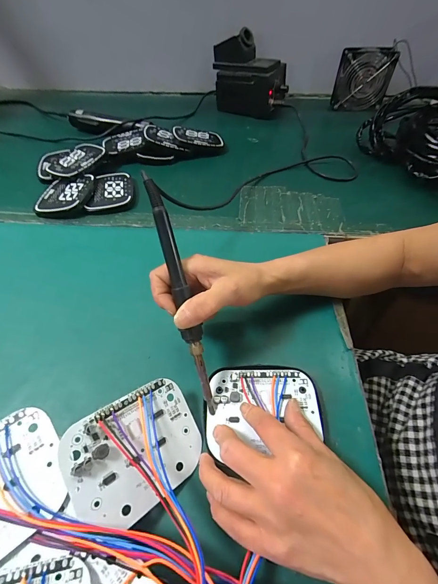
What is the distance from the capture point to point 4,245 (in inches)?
16.64

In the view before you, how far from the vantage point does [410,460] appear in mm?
333

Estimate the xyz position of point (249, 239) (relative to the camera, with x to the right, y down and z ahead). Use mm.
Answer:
(47, -82, 436)

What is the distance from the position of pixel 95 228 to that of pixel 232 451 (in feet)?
1.261

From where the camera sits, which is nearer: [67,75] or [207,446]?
[207,446]

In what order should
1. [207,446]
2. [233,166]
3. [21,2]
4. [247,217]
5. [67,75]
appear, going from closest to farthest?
[207,446] → [247,217] → [233,166] → [21,2] → [67,75]

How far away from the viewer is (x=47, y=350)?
31.0cm

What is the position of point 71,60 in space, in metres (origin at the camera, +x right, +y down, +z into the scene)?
(-0.415, -0.653, 0.785)

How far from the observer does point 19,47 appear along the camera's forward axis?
0.788m

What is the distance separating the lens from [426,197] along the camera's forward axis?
475mm

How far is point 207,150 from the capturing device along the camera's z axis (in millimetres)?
575

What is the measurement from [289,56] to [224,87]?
7.01 inches

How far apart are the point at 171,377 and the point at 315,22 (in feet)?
2.486

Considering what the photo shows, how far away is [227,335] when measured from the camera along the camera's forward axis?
321 millimetres

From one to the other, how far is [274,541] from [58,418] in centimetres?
21.2

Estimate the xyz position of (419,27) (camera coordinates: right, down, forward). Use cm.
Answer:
(49.5, -65.4, 67.8)

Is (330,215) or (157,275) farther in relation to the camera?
(330,215)

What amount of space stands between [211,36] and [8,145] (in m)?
0.519

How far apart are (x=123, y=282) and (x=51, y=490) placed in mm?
227

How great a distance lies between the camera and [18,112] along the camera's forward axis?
2.385 feet

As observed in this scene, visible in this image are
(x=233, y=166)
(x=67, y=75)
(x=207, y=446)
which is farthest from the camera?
(x=67, y=75)

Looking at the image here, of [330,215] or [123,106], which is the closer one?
[330,215]

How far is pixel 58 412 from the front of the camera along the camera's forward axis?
0.275 metres
